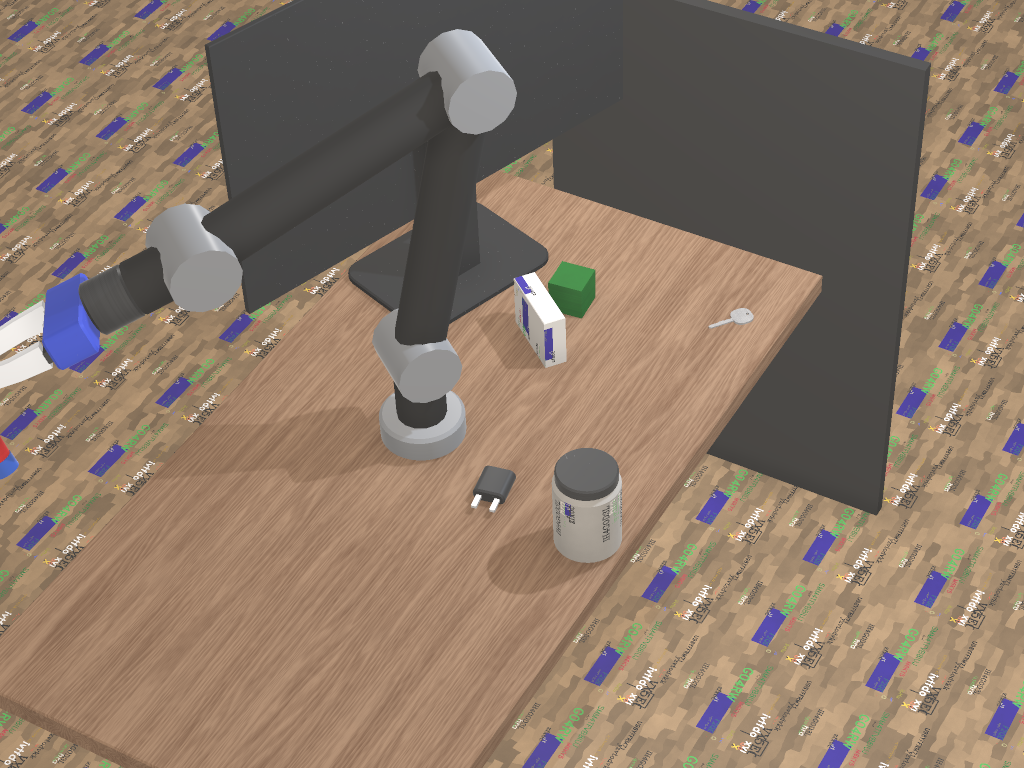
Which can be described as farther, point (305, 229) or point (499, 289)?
point (499, 289)

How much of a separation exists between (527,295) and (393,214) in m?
0.193

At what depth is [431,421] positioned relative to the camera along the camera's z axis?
2.608m

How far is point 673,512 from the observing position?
3.511 metres

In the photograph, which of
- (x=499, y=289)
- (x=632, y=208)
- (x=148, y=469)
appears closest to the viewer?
(x=499, y=289)

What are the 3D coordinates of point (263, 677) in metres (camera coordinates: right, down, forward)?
(-0.265, 0.313, 2.392)

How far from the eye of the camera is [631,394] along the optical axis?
8.834ft

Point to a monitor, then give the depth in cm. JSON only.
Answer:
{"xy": [359, 65], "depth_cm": 256.9}

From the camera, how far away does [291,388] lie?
272.2 cm

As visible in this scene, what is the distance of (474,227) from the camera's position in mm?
2821

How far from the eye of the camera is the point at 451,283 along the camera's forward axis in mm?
2488

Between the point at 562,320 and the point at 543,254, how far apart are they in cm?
20.5

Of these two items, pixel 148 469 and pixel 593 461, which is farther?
pixel 148 469

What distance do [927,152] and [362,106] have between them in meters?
1.818

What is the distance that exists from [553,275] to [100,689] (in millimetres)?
783

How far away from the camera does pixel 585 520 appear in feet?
8.011

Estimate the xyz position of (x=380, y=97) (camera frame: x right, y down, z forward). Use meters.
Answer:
(-0.154, -0.335, 2.621)

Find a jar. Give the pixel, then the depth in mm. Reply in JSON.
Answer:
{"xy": [587, 505], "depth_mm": 2428}

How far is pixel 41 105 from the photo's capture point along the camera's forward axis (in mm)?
4367
